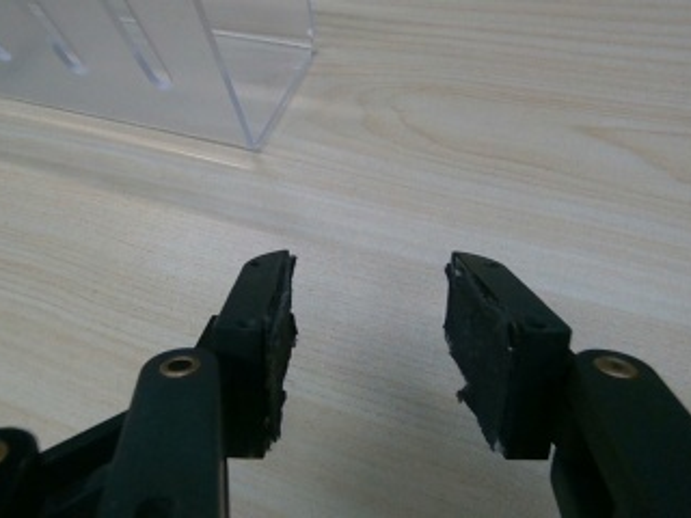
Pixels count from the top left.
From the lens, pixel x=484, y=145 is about 179 mm away.
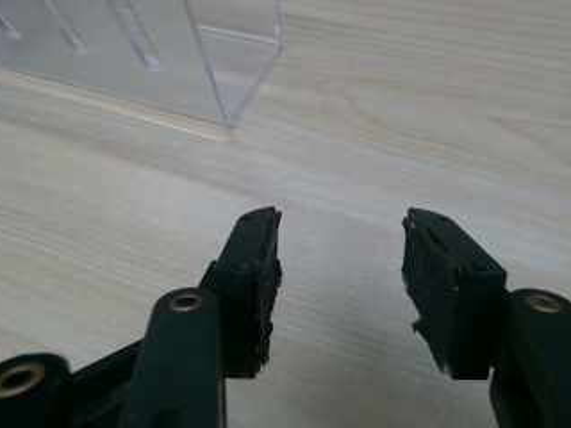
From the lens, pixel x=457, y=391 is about 123 mm away.
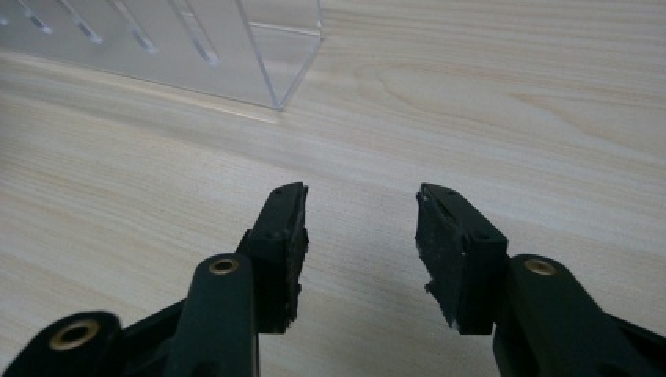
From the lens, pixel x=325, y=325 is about 131 mm away.
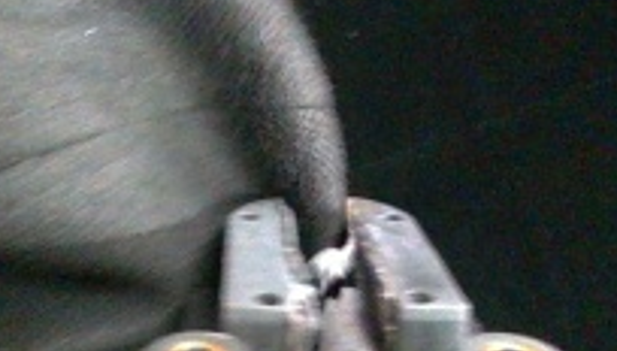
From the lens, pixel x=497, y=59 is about 1233 mm away.
